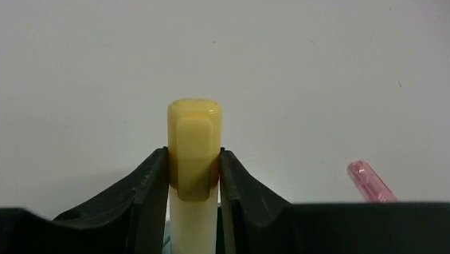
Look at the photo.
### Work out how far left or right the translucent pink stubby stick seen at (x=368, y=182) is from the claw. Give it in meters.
Right 0.176 m

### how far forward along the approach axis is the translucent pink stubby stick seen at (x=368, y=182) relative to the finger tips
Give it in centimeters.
7.6 cm

